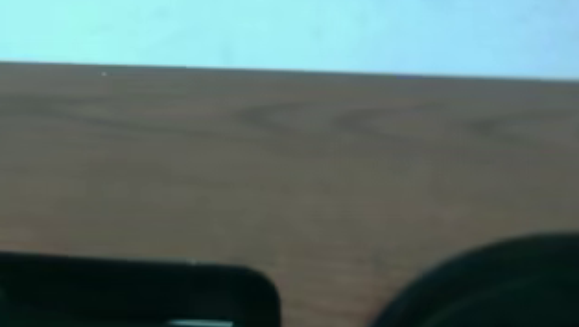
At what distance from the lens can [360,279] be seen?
377 millimetres

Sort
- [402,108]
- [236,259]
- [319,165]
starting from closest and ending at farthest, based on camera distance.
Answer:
[236,259] → [319,165] → [402,108]

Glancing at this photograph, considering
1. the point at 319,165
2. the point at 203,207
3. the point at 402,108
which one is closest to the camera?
the point at 203,207

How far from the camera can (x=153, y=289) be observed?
0.320 metres

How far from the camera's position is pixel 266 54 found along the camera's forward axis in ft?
1.998

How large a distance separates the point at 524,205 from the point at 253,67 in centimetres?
28.9

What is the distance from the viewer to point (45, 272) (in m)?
0.312

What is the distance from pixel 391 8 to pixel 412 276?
29.7 centimetres

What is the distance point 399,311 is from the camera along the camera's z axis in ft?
1.103

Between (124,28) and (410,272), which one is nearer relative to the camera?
(410,272)

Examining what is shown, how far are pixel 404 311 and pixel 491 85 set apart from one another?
34.4 centimetres

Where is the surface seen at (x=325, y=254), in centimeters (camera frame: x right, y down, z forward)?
(2.1, 5.8, 39.4)

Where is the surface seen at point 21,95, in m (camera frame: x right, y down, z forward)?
(-0.260, -0.066, 0.548)

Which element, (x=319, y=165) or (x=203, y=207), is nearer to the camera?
(x=203, y=207)

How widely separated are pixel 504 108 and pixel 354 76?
0.139 metres

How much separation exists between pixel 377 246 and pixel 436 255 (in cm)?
3.6

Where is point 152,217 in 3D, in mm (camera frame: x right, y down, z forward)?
(-97, 37, 410)

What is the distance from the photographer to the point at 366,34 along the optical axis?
601 millimetres

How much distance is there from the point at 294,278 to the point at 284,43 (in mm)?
298

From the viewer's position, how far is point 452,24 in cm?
59.9

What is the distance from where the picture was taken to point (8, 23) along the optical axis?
1.902ft

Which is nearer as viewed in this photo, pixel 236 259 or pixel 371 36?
pixel 236 259

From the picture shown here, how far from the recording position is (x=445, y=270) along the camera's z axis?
1.199 ft
